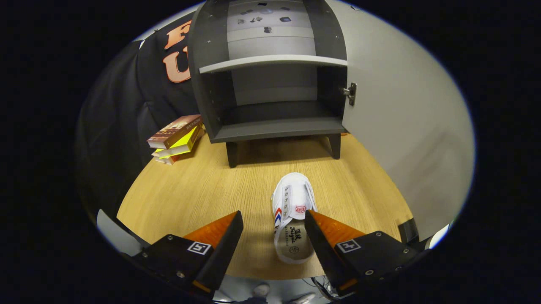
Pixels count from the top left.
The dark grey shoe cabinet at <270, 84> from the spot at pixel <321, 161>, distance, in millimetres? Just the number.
404
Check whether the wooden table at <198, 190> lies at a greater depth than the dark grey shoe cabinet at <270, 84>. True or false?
False.
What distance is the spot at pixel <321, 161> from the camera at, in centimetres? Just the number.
40.7
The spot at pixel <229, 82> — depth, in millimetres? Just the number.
433
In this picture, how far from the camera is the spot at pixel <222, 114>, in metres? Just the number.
0.380
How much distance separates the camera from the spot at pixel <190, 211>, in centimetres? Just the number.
28.5
